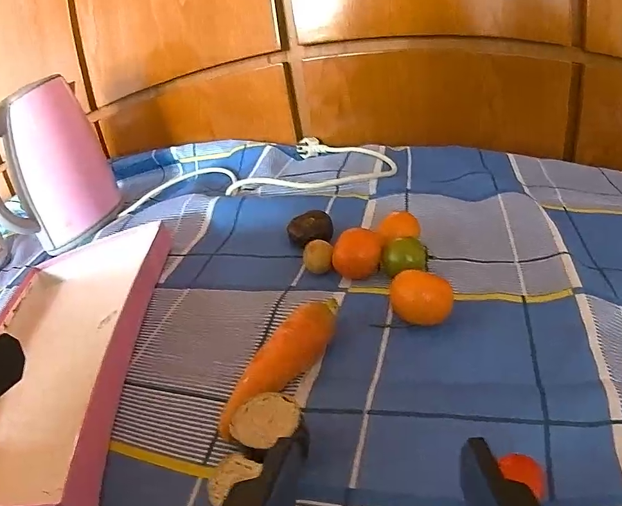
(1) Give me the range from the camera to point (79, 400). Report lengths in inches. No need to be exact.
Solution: 9 inches
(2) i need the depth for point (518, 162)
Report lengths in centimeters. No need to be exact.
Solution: 44 centimeters
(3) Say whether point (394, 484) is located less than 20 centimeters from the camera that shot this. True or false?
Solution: true
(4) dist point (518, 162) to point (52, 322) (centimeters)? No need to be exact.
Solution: 55 centimeters
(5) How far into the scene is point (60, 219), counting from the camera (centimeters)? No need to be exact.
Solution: 45 centimeters
